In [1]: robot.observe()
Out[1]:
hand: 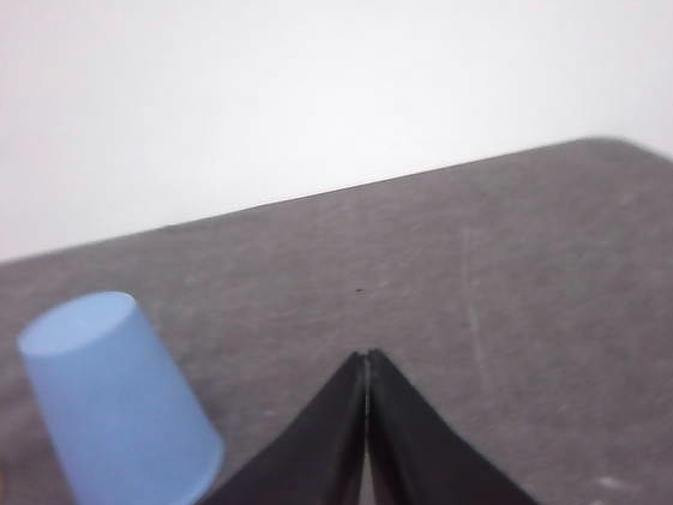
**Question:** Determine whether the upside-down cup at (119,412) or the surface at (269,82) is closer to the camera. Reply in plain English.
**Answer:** It looks like the upside-down cup at (119,412) is nearer.

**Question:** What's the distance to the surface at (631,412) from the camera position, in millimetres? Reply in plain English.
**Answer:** I'd say 290 mm.

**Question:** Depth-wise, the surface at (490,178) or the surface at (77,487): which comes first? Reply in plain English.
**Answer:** That would be the surface at (77,487).

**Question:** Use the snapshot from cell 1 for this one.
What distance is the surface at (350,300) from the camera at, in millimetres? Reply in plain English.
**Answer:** I'd say 463 mm.

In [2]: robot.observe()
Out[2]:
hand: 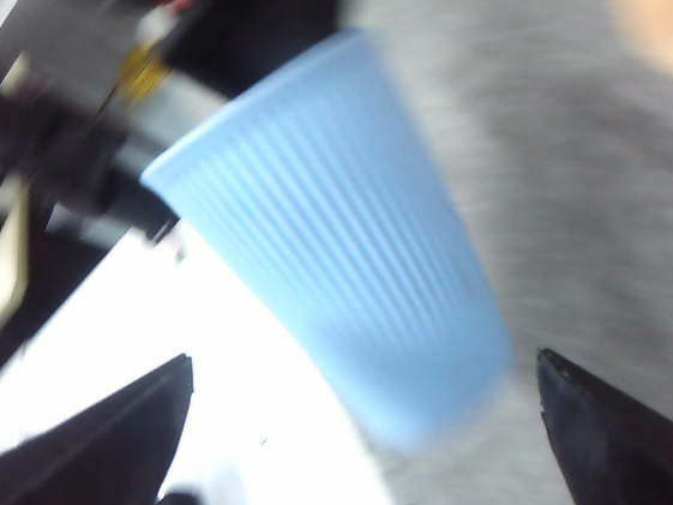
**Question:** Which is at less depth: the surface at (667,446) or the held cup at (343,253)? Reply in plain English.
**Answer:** The surface at (667,446) is nearer.

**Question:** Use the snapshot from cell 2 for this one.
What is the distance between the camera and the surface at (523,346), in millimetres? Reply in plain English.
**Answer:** About 246 mm.

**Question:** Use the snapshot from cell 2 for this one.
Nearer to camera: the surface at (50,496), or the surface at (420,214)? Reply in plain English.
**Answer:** The surface at (50,496), it seems.

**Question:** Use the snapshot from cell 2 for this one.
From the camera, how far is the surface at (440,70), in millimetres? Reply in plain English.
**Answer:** Looks like 348 mm.

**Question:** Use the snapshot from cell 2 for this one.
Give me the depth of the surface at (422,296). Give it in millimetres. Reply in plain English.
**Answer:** Depth: 128 mm.

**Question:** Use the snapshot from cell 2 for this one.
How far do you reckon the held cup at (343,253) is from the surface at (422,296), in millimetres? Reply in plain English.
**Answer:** ~23 mm

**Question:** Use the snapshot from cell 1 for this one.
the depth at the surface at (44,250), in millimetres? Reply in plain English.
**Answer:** It's 759 mm away.

